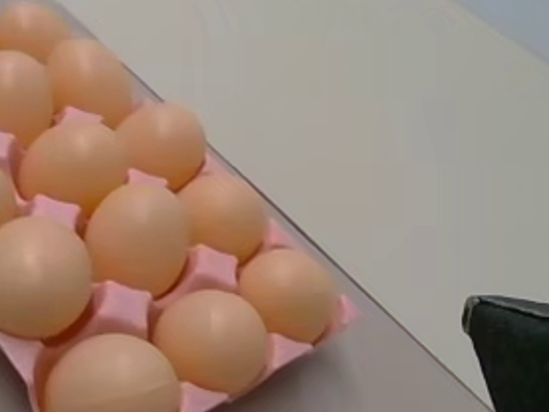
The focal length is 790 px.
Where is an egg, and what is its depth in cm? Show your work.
Location: (113, 395)
Edge pixels: (47, 380), (177, 406)
Size in pixels = √((177 − 47)² + (406 − 380)²) = 133 px
Actual size ≈ 4.2 cm
Distance from the camera = focal length × actual size / size in pixels = 790 × 4.2 / 133 = 24.9 cm
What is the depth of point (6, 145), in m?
0.318
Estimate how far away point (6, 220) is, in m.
0.283
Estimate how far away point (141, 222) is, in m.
0.288
